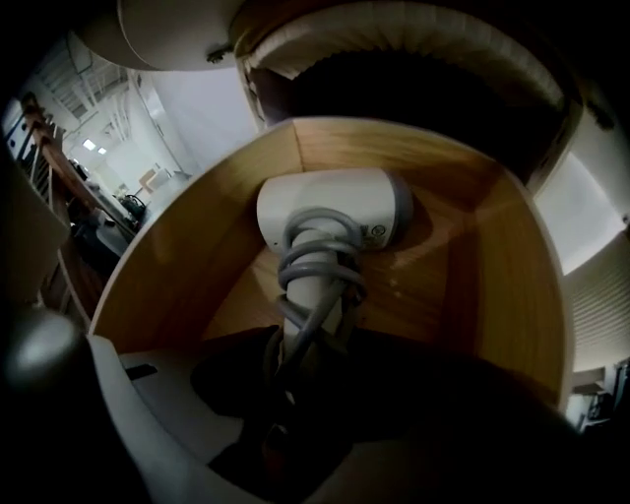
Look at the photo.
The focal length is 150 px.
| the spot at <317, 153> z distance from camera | 14.3 cm |
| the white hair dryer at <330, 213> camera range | 10.8 cm |
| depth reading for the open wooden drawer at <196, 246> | 9.4 cm |
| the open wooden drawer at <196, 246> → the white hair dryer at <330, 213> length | 10.3 cm |
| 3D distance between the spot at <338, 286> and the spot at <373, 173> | 8.4 cm |
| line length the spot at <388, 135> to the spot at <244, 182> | 12.8 cm |
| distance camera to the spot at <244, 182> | 11.0 cm |
